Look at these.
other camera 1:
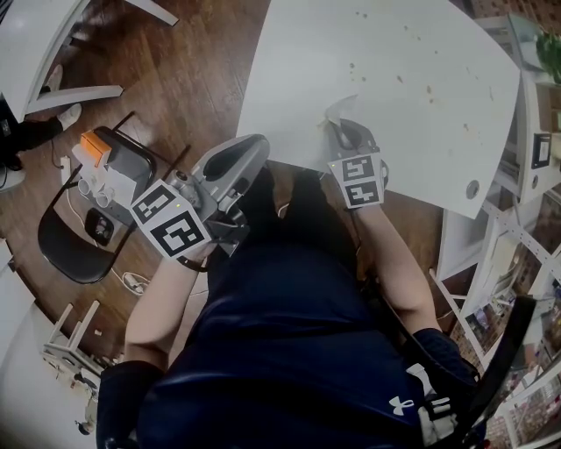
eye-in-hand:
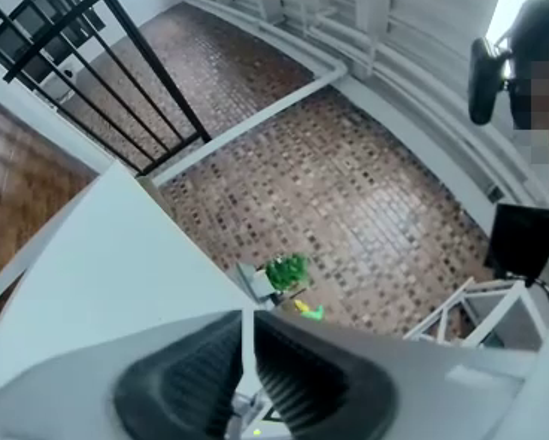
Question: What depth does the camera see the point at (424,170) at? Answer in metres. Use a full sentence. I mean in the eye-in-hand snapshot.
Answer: Measured from the camera, the point at (424,170) is 1.68 m away.

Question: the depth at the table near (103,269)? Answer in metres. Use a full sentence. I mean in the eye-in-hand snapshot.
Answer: The distance from the camera to the table near (103,269) is 0.26 m.

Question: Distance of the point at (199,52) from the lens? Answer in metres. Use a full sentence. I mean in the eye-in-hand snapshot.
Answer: The picture puts the point at (199,52) at a depth of 2.70 m.

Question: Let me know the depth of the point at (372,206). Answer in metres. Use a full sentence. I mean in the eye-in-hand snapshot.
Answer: The point at (372,206) has a depth from the camera of 1.67 m.

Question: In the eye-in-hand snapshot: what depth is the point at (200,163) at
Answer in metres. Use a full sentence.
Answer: From where the picture was taken, the point at (200,163) is about 2.03 m away.

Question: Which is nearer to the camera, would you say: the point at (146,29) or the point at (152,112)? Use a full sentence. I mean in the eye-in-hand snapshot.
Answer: Between the point at (146,29) and the point at (152,112), the lens is nearest to the point at (152,112).

